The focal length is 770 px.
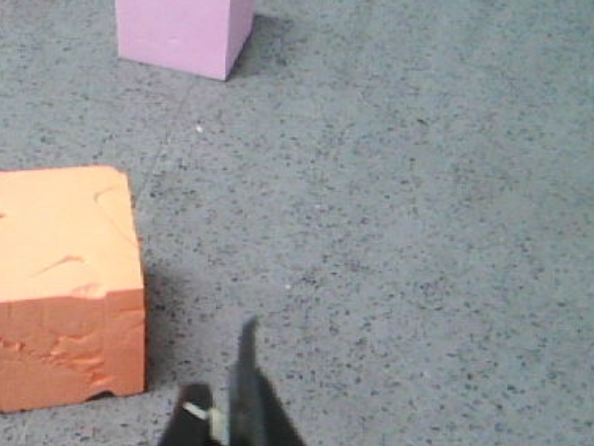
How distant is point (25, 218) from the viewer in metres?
0.248

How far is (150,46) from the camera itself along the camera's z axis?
41.7 cm

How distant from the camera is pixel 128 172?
0.360 m

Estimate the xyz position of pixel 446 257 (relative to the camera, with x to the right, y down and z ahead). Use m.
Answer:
(0.065, 0.015, 0.349)

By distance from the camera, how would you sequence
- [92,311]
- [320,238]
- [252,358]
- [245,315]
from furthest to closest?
[320,238] → [245,315] → [92,311] → [252,358]

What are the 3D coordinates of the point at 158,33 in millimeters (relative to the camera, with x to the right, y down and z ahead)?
(-74, -101, 411)

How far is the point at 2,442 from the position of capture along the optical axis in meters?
0.254

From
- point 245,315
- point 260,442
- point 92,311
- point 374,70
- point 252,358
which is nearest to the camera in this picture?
point 260,442

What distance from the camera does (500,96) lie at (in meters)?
0.447

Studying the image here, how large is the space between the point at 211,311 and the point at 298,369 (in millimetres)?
42

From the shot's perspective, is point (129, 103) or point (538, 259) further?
point (129, 103)

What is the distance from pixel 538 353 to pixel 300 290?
9.5cm

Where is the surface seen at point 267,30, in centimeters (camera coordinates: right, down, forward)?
(-1.8, -11.5, 46.8)

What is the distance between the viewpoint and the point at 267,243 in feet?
1.114

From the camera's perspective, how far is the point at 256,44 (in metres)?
0.454

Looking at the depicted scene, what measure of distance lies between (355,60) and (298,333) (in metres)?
0.205

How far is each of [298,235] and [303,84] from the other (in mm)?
119

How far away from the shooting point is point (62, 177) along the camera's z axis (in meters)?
0.264

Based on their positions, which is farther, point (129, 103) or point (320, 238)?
point (129, 103)

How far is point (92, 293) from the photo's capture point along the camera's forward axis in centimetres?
23.3

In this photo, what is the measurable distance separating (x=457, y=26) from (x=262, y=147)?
18.2 cm

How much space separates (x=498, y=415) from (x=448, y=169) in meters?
0.139

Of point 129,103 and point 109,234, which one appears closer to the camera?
point 109,234
